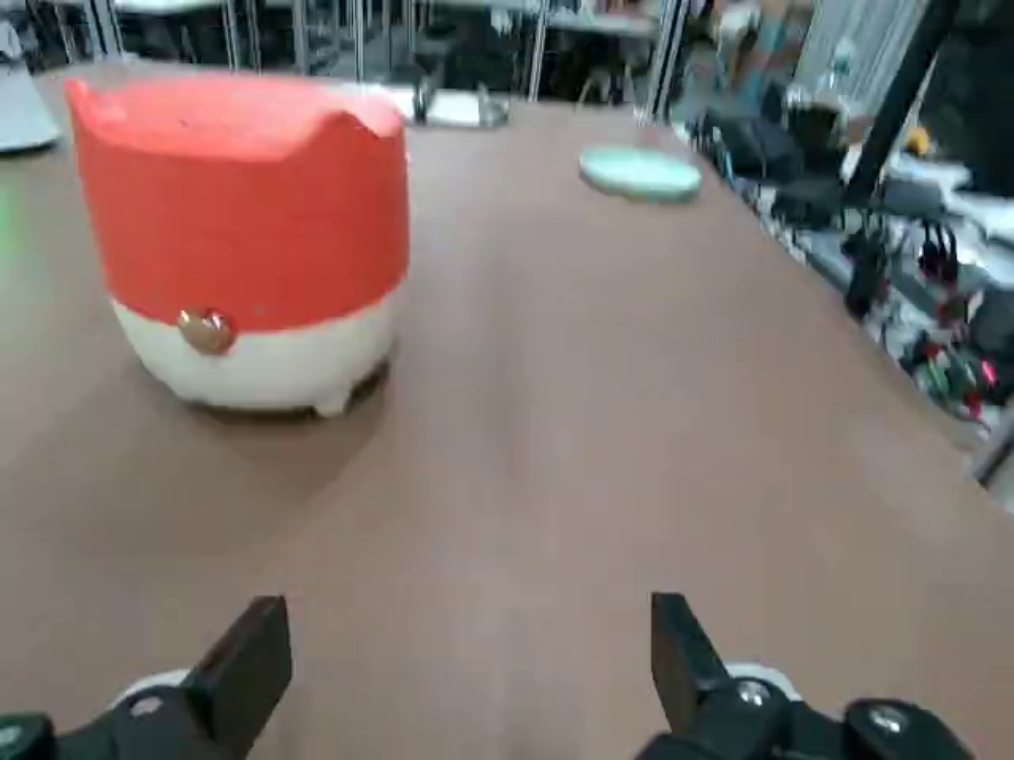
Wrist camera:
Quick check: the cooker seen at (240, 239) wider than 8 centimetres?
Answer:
Yes
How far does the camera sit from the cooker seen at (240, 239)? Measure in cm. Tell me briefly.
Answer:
30.2 centimetres from the camera.
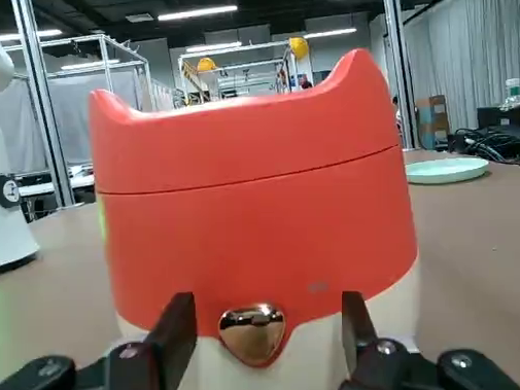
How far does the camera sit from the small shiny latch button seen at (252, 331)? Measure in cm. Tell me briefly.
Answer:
15.5 centimetres from the camera.
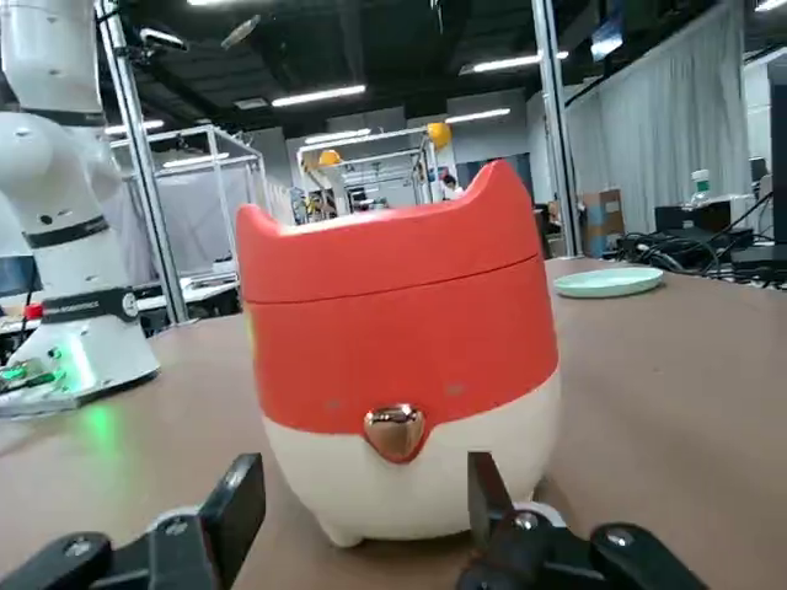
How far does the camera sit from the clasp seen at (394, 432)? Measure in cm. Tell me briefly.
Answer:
20.2 centimetres from the camera.
